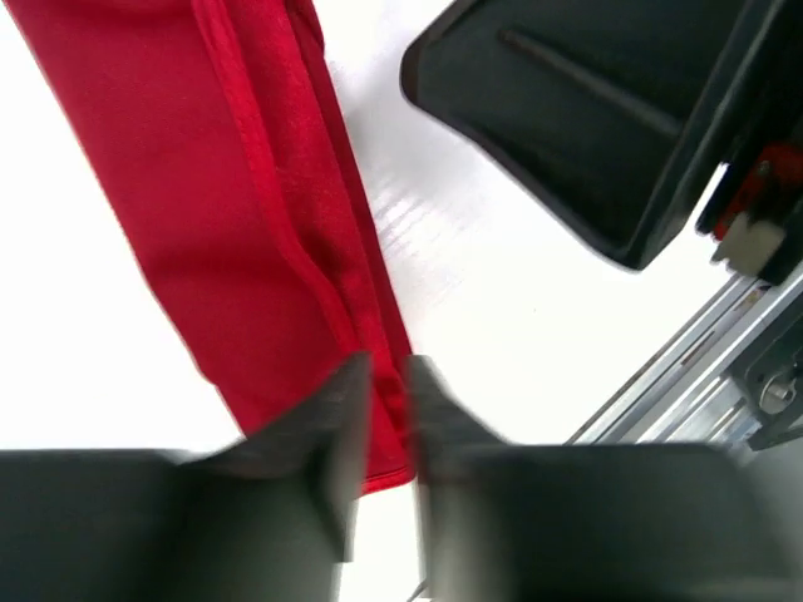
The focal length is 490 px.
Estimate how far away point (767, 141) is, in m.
0.074
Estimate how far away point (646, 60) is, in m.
0.082
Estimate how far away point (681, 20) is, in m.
0.077
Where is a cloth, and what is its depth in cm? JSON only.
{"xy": [198, 103], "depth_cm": 15.9}
